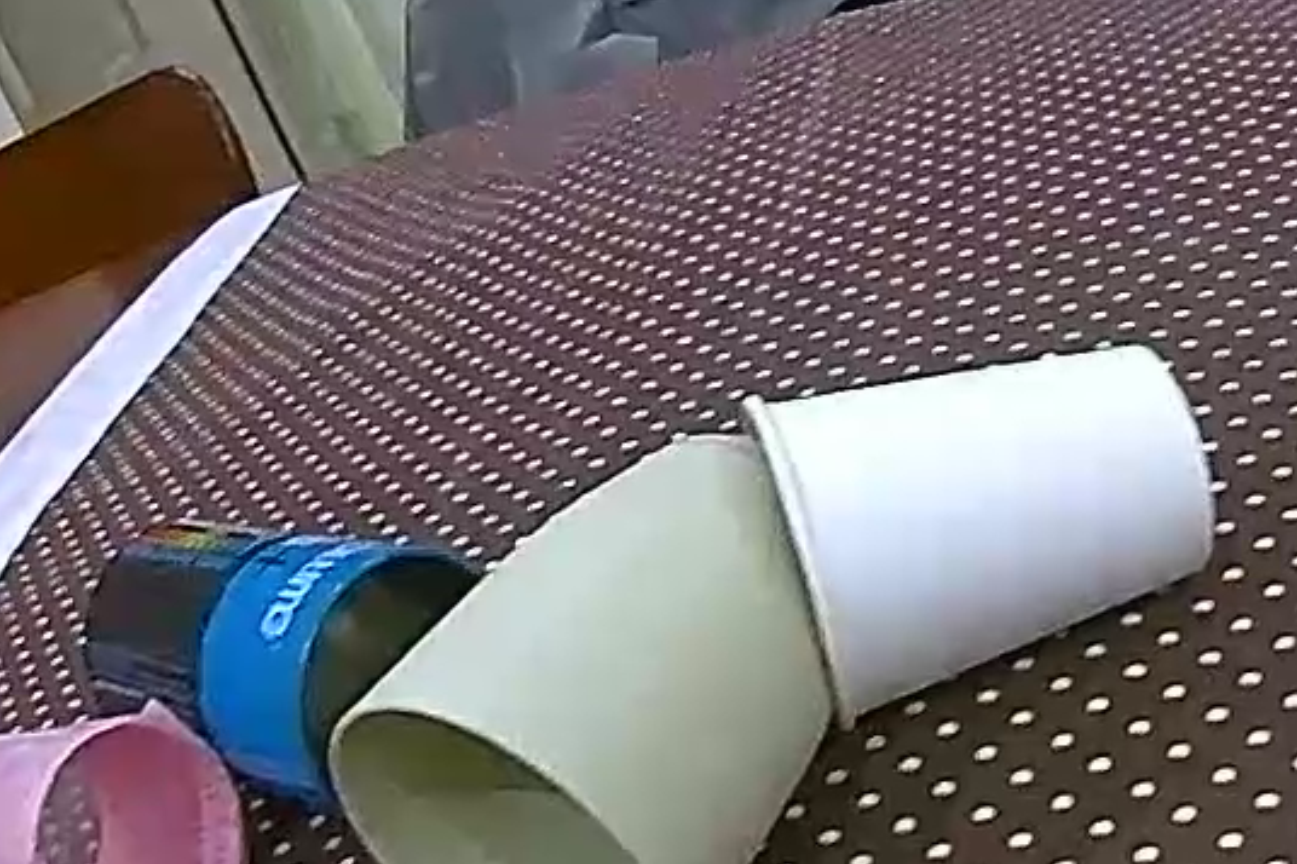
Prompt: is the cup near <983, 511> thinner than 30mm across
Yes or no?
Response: no

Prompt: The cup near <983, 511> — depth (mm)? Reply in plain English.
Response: The range from the camera to the cup near <983, 511> is 297mm.

